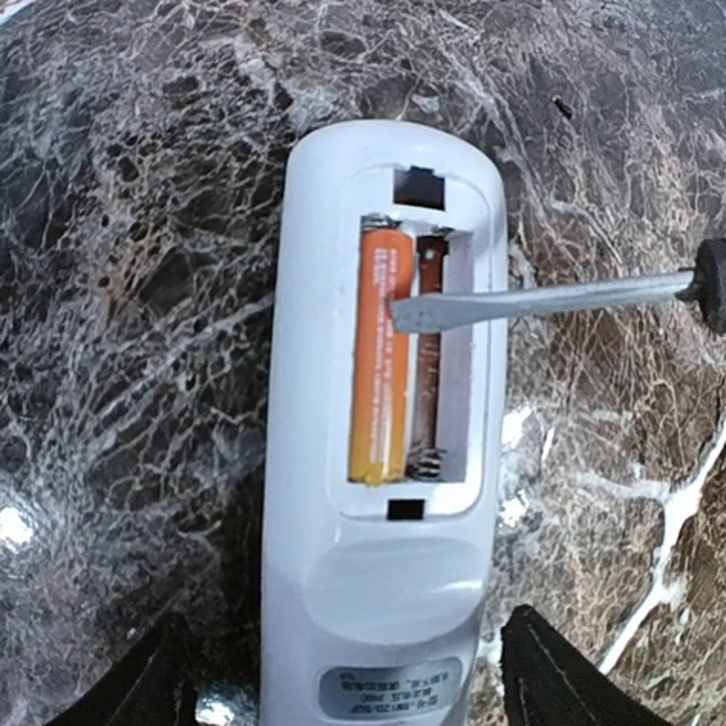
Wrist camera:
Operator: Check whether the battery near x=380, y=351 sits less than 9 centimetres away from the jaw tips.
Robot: yes
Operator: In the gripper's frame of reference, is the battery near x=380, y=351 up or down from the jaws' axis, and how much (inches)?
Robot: 2.1 inches up
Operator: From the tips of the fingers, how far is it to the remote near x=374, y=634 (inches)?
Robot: ~0.5 inches
